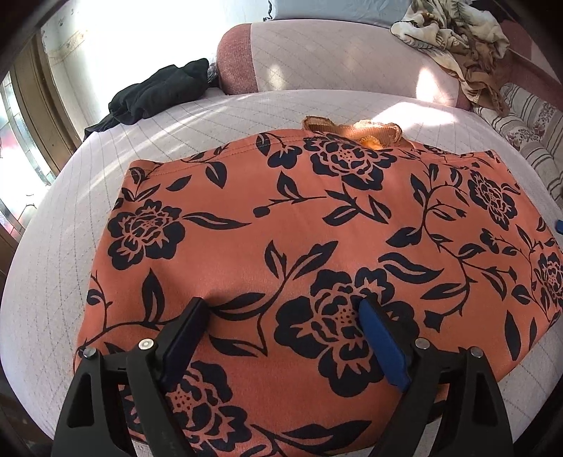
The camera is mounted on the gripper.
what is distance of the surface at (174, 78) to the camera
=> 35.2 cm, roughly.
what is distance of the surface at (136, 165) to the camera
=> 17.6 cm, roughly.
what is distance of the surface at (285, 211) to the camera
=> 14.0 cm, roughly.
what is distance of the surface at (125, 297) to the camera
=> 10.6 cm, roughly.
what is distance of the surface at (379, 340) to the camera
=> 7.9 cm, roughly.
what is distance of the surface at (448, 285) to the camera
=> 9.8 cm, roughly.
